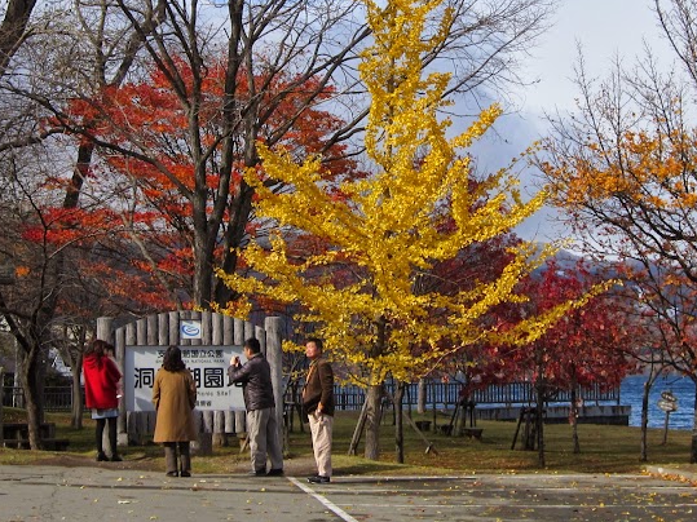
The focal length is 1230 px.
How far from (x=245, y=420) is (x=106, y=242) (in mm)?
8564

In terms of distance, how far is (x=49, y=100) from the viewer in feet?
75.4

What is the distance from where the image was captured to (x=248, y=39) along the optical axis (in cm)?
2273

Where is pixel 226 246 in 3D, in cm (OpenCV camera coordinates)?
(-234, -29, 2384)

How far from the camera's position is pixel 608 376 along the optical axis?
31615mm

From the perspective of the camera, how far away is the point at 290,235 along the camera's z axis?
2825 cm

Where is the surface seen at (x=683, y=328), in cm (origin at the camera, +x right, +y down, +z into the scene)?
(731, 148, 2674)

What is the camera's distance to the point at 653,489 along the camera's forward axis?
16802mm

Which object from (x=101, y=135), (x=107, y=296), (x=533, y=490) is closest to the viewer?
(x=533, y=490)

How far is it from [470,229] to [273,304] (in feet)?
26.2

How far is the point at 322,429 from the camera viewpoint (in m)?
16.6

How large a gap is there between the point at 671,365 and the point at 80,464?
14051mm

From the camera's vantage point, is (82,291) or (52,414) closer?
(82,291)

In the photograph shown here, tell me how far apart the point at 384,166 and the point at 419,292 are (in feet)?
14.8

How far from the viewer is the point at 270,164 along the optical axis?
19615 millimetres

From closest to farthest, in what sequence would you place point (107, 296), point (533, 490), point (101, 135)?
point (533, 490) < point (101, 135) < point (107, 296)

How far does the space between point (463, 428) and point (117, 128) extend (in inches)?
752

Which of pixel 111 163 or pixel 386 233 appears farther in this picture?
pixel 111 163

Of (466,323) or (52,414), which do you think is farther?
(52,414)

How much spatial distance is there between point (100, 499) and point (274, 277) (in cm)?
765

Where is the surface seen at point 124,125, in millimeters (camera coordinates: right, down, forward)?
(-4264, -2579, 23547)

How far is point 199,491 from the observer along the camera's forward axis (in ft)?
49.4

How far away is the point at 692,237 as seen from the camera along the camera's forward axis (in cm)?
2356
